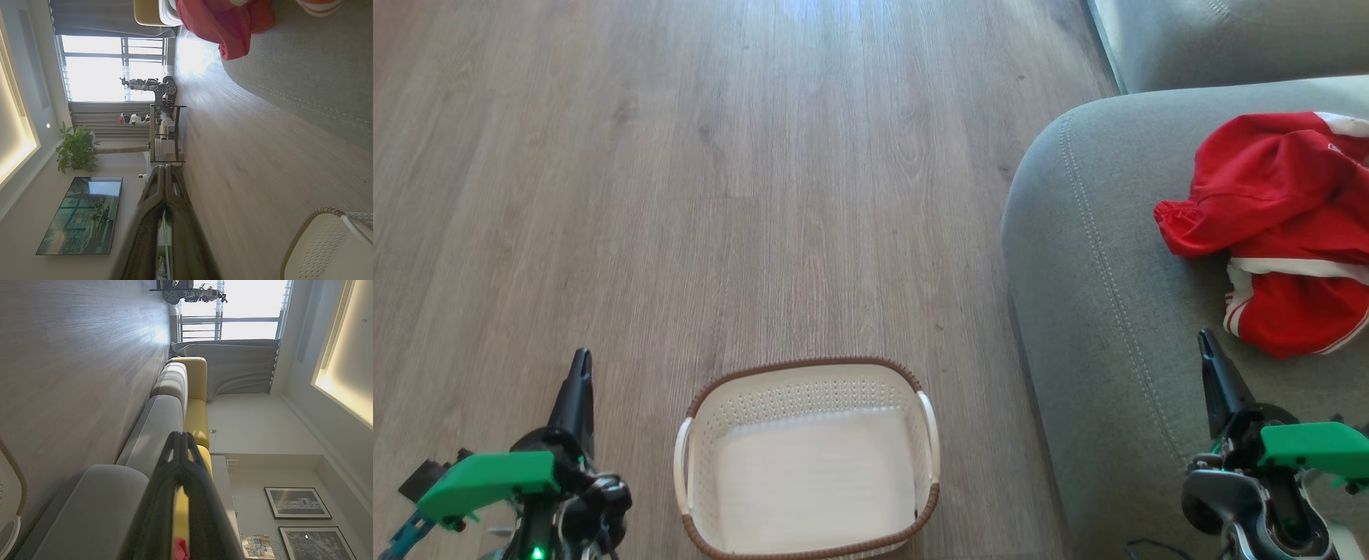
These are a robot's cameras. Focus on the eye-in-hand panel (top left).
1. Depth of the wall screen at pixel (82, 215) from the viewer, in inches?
87.8
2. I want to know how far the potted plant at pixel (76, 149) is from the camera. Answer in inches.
116.5
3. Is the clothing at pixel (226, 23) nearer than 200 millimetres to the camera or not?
No.
